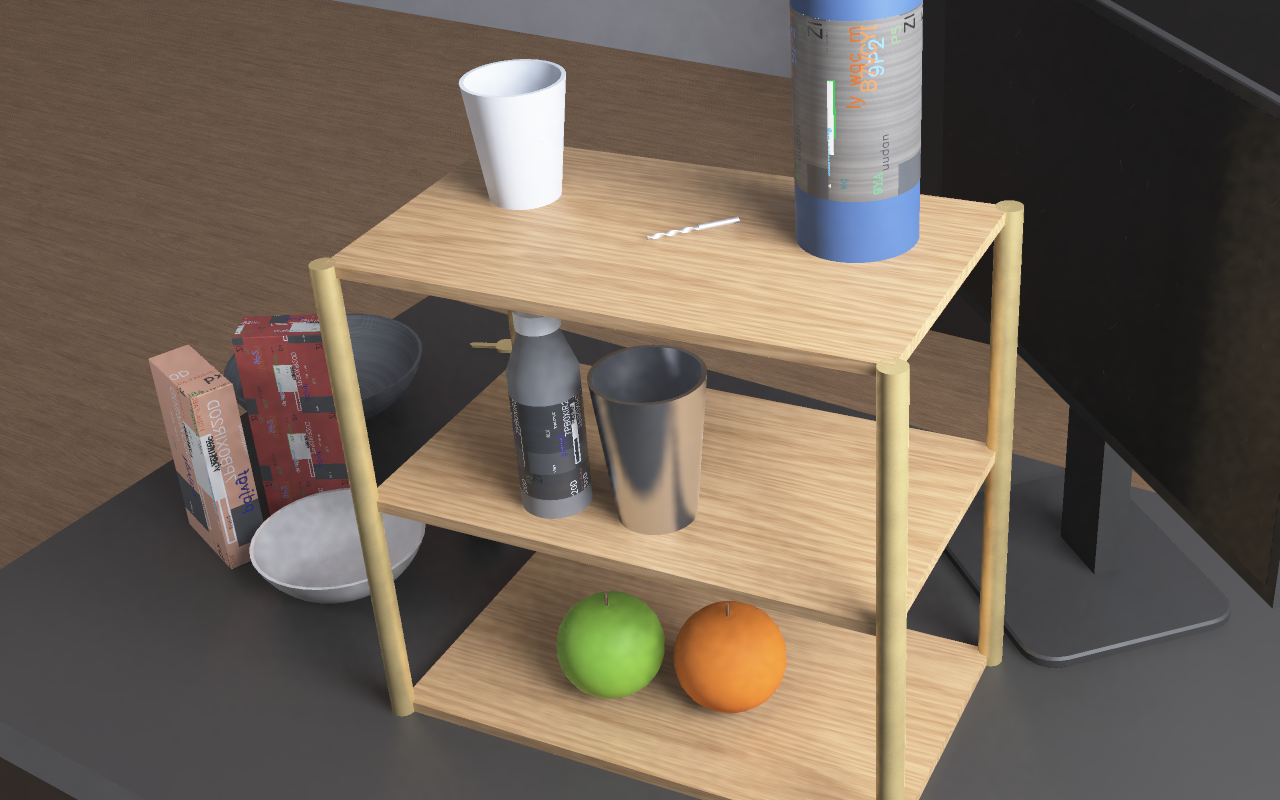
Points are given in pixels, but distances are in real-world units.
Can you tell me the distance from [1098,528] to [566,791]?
0.455 meters

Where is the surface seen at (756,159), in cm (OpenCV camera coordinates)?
(29.6, -61.2, 435.7)

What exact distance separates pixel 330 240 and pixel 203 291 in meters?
0.347

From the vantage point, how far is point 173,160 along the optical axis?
463.1 cm

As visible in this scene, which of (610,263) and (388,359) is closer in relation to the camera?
(610,263)

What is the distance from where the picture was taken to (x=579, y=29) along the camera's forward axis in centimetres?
520.3

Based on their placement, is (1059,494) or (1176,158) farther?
(1059,494)

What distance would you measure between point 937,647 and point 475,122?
51.7 cm

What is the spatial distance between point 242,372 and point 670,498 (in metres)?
0.471

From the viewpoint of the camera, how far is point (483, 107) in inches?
42.86

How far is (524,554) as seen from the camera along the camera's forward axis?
4.674ft

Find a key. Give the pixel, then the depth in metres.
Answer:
(499, 345), 1.731 metres

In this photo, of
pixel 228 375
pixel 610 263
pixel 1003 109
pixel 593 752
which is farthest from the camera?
pixel 228 375

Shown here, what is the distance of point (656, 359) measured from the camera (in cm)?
111.3

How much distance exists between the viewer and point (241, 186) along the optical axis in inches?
174.91

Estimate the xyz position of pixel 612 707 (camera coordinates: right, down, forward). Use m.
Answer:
(-0.020, 0.223, 1.240)

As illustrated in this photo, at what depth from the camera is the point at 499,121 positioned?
3.578ft

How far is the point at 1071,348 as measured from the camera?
4.163 ft
